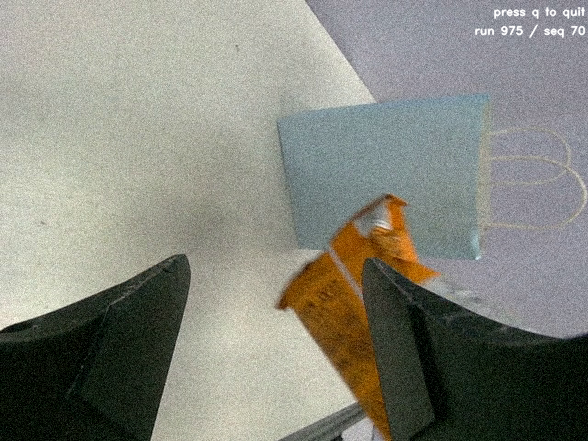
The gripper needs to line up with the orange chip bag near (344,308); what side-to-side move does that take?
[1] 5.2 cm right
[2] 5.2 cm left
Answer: 1
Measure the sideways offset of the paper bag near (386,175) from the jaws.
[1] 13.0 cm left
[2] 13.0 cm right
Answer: 2
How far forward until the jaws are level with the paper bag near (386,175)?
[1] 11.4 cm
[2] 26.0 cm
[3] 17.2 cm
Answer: 2
